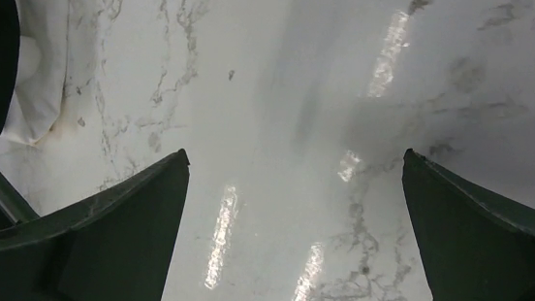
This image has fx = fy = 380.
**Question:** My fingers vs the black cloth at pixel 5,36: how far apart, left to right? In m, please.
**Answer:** 0.190 meters left, more or less.

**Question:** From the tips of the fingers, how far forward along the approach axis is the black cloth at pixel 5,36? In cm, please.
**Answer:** The black cloth at pixel 5,36 is 11.6 centimeters ahead.

